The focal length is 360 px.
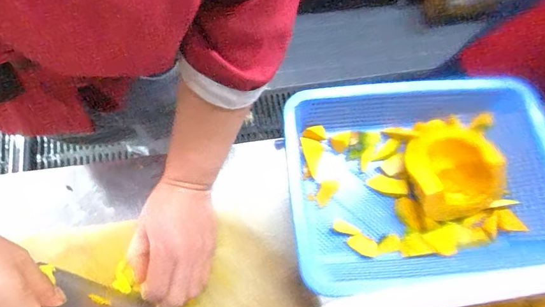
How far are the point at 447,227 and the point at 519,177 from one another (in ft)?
0.39

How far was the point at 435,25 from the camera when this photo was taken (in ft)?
4.54

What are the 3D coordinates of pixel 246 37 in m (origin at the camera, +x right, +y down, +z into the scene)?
(-0.022, -0.096, 0.290)

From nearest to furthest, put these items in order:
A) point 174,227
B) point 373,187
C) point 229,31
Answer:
point 229,31 → point 174,227 → point 373,187

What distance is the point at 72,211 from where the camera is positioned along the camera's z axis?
1.430ft

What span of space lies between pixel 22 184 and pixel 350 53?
1182 mm

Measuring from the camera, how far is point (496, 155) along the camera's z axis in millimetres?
438

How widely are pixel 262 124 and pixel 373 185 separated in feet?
0.95

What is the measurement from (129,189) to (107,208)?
0.113 ft

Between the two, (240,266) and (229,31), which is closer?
(229,31)

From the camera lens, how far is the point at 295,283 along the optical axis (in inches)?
17.13

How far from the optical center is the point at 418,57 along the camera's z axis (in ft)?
4.83

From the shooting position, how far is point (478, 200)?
18.13 inches

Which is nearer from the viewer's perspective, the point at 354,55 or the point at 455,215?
the point at 455,215

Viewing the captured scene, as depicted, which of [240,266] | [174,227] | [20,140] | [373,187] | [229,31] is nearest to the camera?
[229,31]

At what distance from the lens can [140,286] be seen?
370 mm

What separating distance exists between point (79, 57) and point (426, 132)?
0.42m

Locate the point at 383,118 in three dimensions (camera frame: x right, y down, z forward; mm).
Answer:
(149, -49, 493)

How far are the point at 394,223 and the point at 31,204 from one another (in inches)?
17.88

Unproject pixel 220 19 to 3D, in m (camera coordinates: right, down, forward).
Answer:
(-0.042, -0.106, 0.277)

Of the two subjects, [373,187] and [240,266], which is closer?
[240,266]

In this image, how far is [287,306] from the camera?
0.42 m

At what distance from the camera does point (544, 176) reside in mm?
463
